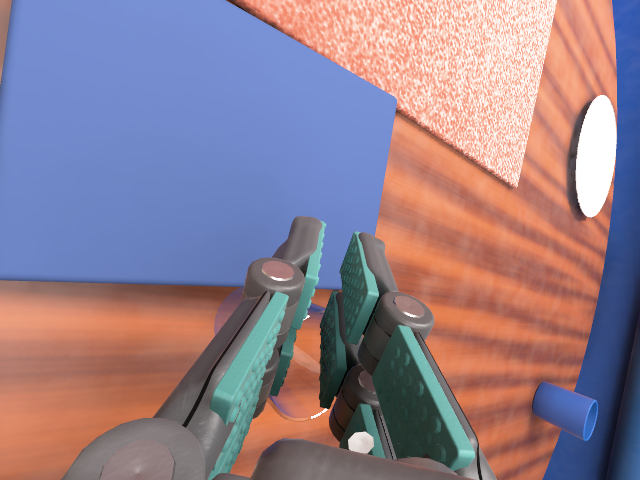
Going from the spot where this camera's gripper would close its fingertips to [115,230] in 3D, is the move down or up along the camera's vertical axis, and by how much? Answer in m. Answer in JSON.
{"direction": "up", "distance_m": 0.028}

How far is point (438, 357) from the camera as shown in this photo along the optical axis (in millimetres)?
447

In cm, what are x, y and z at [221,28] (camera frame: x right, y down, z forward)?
(-6.0, -12.9, 20.8)

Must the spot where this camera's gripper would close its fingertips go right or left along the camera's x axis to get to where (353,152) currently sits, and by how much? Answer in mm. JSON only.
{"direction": "right", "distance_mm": 27}

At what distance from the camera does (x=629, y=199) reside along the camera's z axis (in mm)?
874

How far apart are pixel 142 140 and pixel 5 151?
0.192 feet

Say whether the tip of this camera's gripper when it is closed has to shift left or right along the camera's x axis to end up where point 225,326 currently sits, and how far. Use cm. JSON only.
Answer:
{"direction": "left", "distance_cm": 2.2}

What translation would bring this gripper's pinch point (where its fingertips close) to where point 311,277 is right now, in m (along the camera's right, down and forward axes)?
(-0.003, -0.012, -0.036)

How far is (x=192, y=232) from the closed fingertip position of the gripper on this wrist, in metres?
0.115

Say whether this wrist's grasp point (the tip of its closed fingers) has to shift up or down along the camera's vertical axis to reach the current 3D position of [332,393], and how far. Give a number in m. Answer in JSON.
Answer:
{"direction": "down", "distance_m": 0.029}

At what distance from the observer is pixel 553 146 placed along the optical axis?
1.933ft

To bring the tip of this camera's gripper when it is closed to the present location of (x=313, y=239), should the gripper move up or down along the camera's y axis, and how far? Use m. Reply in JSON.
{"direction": "up", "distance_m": 0.023}

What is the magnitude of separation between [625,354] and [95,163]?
111.9 cm

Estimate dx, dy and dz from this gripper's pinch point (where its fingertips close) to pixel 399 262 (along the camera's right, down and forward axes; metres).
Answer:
(0.087, 0.002, 0.241)

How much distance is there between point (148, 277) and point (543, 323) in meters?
0.718

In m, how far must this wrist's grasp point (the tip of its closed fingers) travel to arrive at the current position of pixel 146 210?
0.124

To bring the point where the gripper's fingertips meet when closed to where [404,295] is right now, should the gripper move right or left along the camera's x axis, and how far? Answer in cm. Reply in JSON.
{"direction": "right", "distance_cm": 2.4}

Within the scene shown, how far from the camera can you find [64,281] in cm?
17.8

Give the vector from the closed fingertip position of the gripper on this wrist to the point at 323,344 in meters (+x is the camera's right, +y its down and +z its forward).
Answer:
(0.001, 0.020, 0.007)

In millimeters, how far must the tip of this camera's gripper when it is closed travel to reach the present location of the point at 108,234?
129
